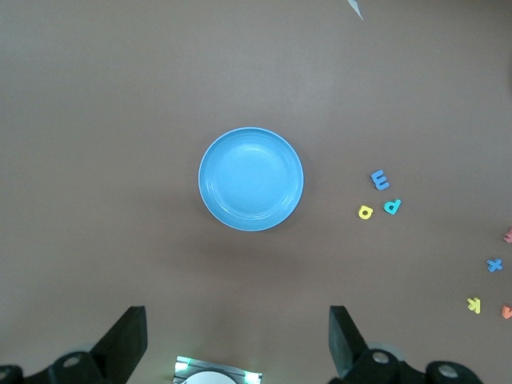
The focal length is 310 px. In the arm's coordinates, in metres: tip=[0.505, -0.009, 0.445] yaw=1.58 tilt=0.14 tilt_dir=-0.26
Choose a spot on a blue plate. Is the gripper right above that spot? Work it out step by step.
Blue plate: pixel (251, 175)
Spot straight below the gripper: (261, 175)
Gap right in the picture ~ -0.019 m
Gap up in the picture ~ 0.001 m
Picture right, in the arm's axes = (cos(yaw), sin(yaw)) = (cos(1.58), sin(1.58)) = (-0.009, 1.000)
Picture up, in the arm's axes = (-sin(yaw), cos(yaw)) = (-1.000, -0.009)
Move = gap right * picture right + gap up * picture up = -0.019 * (-0.009, 1.000) + 0.001 * (-1.000, -0.009) = (-0.001, -0.019) m
New position = tip + move = (0.505, -0.009) + (-0.001, -0.019) = (0.504, -0.028) m
Distance to move = sqrt((-0.001)**2 + (-0.019)**2) = 0.019 m
Lined up (within 0.02 m)? 0.019 < 0.02, so yes
